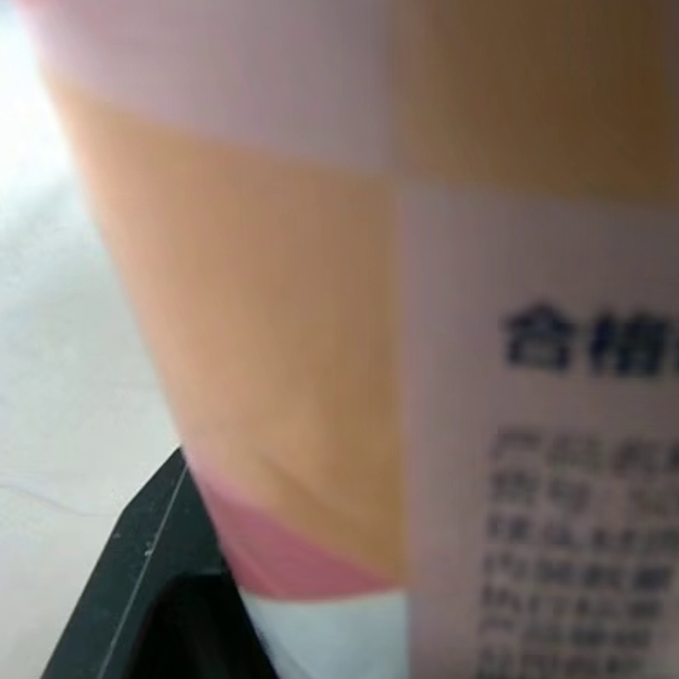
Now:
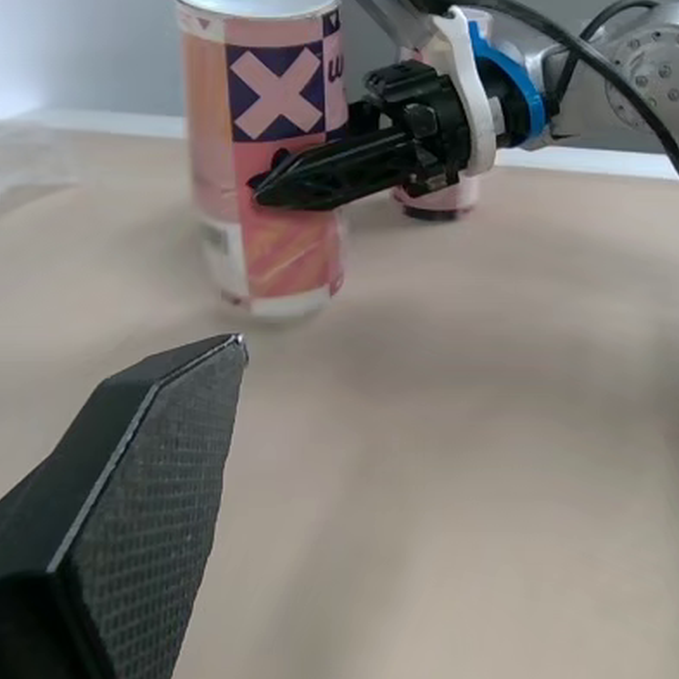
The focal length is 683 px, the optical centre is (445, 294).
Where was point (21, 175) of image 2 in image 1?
out of view
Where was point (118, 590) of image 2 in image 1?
on the gripper
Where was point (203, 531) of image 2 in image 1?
on the gripper
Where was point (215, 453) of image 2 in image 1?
on the gripper
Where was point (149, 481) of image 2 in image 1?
on the gripper
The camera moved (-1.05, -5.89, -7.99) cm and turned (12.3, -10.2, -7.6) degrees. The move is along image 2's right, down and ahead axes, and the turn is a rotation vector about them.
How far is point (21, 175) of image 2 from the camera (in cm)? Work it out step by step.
Match in image 1: out of view, so can't triangulate
Depth by eye ≈ 51.7 cm
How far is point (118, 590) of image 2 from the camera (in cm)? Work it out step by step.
Match in image 1: it moves with the camera, so can't triangulate
Depth by eye ≈ 6.3 cm
